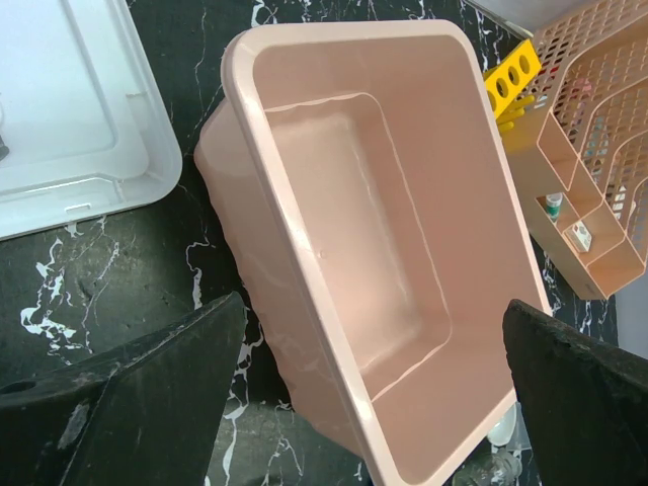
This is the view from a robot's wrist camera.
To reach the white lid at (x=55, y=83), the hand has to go left.
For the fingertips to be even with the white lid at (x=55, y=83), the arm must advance 18 centimeters.
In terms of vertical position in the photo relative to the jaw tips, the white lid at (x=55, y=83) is further up.
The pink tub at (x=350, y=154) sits 44 centimeters from the camera.
